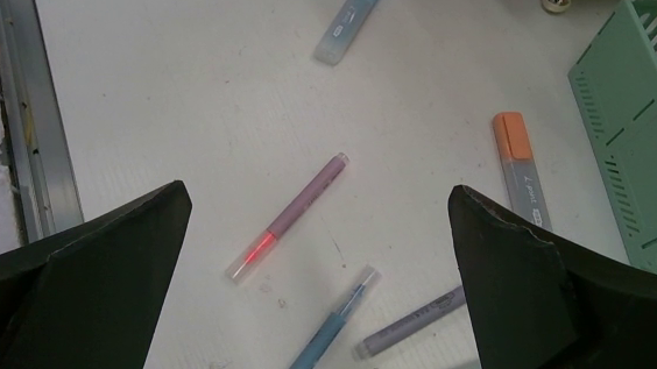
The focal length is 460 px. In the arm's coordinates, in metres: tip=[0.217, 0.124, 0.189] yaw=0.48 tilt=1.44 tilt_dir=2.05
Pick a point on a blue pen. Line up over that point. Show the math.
Blue pen: pixel (313, 348)
Spot straight below the gripper: (315, 311)
Gap right in the picture ≈ 0.000 m
Gap up in the picture ≈ -0.024 m
Picture right, in the arm's axes = (cos(yaw), sin(yaw)) = (cos(0.48), sin(0.48)) = (0.887, 0.462)
Picture up, in the arm's axes = (-sin(yaw), cos(yaw)) = (-0.462, 0.887)
Move = gap right * picture right + gap up * picture up = 0.000 * (0.887, 0.462) + (-0.024) * (-0.462, 0.887) = (0.011, -0.021) m
Target = tip + move = (0.217, 0.124) + (0.011, -0.021) = (0.228, 0.103) m
Length of the move = sqrt(0.011^2 + (-0.021)^2) = 0.024 m
Lined up before moving (within 0.02 m)? 0.024 >= 0.02, so no
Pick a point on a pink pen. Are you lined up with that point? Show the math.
Pink pen: pixel (290, 213)
Spot straight below the gripper: (315, 311)
Gap right in the picture ≈ -0.019 m
Gap up in the picture ≈ 0.065 m
Picture right, in the arm's axes = (cos(yaw), sin(yaw)) = (cos(0.48), sin(0.48)) = (0.887, 0.462)
Picture up, in the arm's axes = (-sin(yaw), cos(yaw)) = (-0.462, 0.887)
Move = gap right * picture right + gap up * picture up = -0.019 * (0.887, 0.462) + 0.065 * (-0.462, 0.887) = (-0.047, 0.049) m
Target = tip + move = (0.217, 0.124) + (-0.047, 0.049) = (0.170, 0.173) m
Length of the move = sqrt((-0.047)^2 + 0.049^2) = 0.068 m
Lined up (within 0.02 m)? 0.068 >= 0.02, so no
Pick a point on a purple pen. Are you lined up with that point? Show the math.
Purple pen: pixel (412, 319)
Spot straight below the gripper: (315, 311)
Gap right in the picture ≈ 0.063 m
Gap up in the picture ≈ -0.005 m
Picture right, in the arm's axes = (cos(yaw), sin(yaw)) = (cos(0.48), sin(0.48)) = (0.887, 0.462)
Picture up, in the arm's axes = (-sin(yaw), cos(yaw)) = (-0.462, 0.887)
Move = gap right * picture right + gap up * picture up = 0.063 * (0.887, 0.462) + (-0.005) * (-0.462, 0.887) = (0.058, 0.025) m
Target = tip + move = (0.217, 0.124) + (0.058, 0.025) = (0.275, 0.149) m
Length of the move = sqrt(0.058^2 + 0.025^2) = 0.063 m
Lined up (within 0.02 m)? 0.063 >= 0.02, so no
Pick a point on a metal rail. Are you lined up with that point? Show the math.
Metal rail: pixel (16, 80)
Spot straight below the gripper: (315, 311)
Gap right in the picture ≈ -0.271 m
Gap up in the picture ≈ 0.193 m
Picture right, in the arm's axes = (cos(yaw), sin(yaw)) = (cos(0.48), sin(0.48)) = (0.887, 0.462)
Picture up, in the arm's axes = (-sin(yaw), cos(yaw)) = (-0.462, 0.887)
Move = gap right * picture right + gap up * picture up = -0.271 * (0.887, 0.462) + 0.193 * (-0.462, 0.887) = (-0.330, 0.046) m
Target = tip + move = (0.217, 0.124) + (-0.330, 0.046) = (-0.113, 0.170) m
Length of the move = sqrt((-0.330)^2 + 0.046^2) = 0.333 m
Lined up (within 0.02 m)? 0.333 >= 0.02, so no
